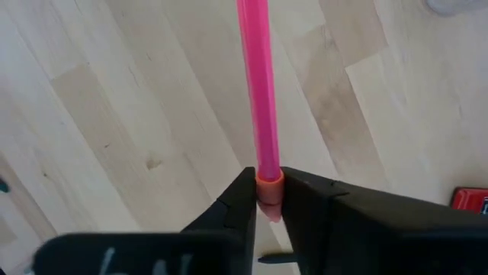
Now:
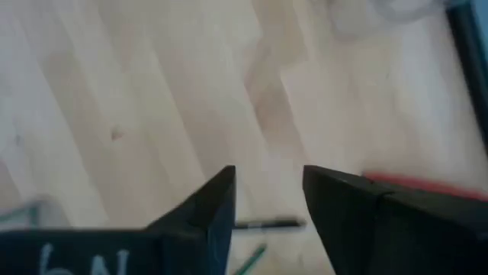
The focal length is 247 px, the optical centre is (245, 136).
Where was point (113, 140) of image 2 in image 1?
[149, 169]
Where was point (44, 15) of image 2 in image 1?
[49, 27]
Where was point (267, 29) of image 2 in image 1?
[329, 12]
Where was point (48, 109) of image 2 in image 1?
[72, 140]
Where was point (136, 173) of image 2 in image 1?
[179, 203]
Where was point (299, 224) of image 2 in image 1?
hidden
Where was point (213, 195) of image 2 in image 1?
on the gripper
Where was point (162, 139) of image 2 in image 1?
[205, 164]
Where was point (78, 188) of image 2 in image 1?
[119, 223]
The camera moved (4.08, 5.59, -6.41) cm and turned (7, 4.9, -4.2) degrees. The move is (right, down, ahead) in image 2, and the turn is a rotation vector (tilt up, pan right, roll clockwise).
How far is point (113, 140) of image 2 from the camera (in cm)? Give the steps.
Match in image 1: (149, 169)
Lens distortion: small
Corrected for the turn = (149, 169) rotated by (-7, -4.9, 4.2) degrees = (118, 194)
Disparity in y = 194 - 140 = 54 px
Pixels from centre = 194 - 136 = 58 px
Depth = (focal length * move down - pixels from centre * move ahead) / disparity = (247 * 5.59 - 58 * (-6.41)) / 54 = (1380.73 - (-371.78)) / 54 = 1752.51 / 54 = 32.5 cm
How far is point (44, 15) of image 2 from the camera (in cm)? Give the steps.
Match in image 1: (49, 27)
Lens distortion: small
Corrected for the turn = (49, 27) rotated by (-7, -4.9, 4.2) degrees = (31, 40)
Disparity in y = 40 - 15 = 25 px
Pixels from centre = 40 - 136 = -96 px
Depth = (focal length * move down - pixels from centre * move ahead) / disparity = (247 * 5.59 - (-96) * (-6.41)) / 25 = (1380.73 - 615.36) / 25 = 765.37 / 25 = 30.6 cm
